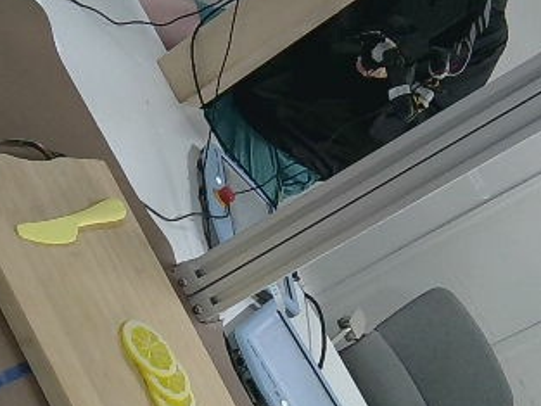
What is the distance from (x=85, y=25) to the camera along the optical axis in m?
1.30

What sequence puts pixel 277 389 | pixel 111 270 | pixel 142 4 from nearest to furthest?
pixel 111 270
pixel 277 389
pixel 142 4

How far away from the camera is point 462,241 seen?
103.41 inches

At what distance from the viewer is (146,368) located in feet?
2.11

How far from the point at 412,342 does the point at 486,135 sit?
5.573 ft

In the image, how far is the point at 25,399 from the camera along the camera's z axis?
53.7 centimetres

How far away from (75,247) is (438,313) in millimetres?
1804

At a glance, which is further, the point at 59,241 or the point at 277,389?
the point at 277,389

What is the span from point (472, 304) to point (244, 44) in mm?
1507

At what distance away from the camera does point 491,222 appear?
259.7 centimetres

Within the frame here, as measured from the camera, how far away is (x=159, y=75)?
58.45 inches

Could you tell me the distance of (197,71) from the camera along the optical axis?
1478 mm

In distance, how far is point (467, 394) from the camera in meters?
2.32

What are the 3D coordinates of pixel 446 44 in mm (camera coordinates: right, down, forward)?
(294, -264, 1374)

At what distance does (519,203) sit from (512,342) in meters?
0.46

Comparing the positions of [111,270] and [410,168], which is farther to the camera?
[410,168]

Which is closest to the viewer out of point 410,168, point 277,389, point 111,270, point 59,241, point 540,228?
point 59,241

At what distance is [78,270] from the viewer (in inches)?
25.67

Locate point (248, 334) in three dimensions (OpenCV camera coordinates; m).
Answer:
(-0.032, 0.186, 1.121)

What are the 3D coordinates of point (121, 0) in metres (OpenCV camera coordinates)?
(-0.278, -0.376, 1.524)

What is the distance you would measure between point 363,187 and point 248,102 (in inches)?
39.28

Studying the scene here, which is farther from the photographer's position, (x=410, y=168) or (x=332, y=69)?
(x=332, y=69)

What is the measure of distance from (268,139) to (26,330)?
1234 millimetres
